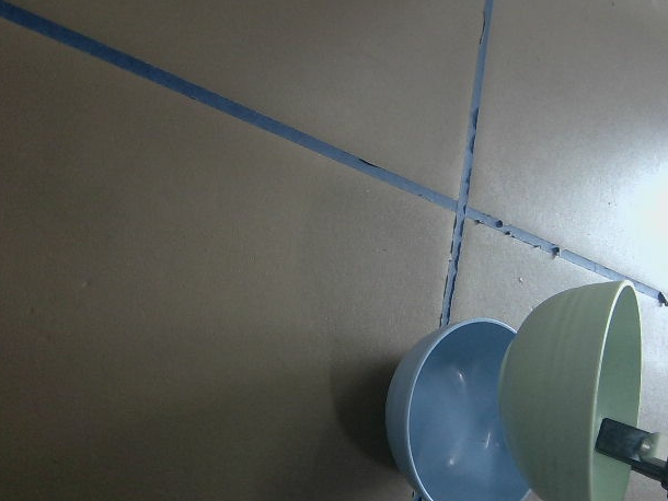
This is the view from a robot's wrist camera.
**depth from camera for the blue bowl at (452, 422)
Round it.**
39 cm.

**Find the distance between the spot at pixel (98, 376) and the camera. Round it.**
28 cm.

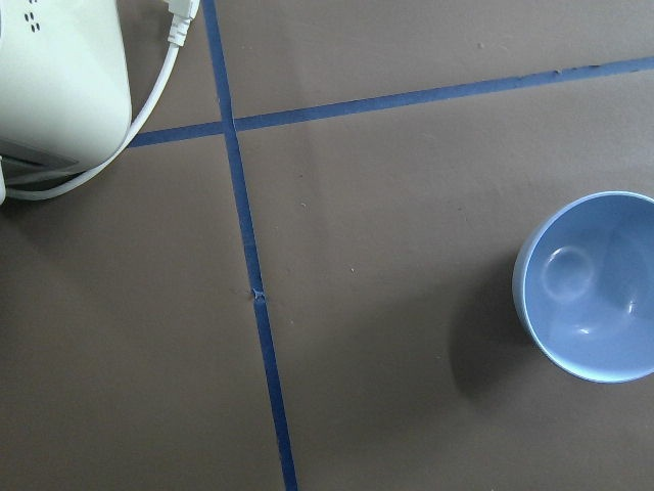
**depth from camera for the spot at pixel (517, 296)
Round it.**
33 cm.

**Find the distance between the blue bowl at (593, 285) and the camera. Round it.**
37 cm.

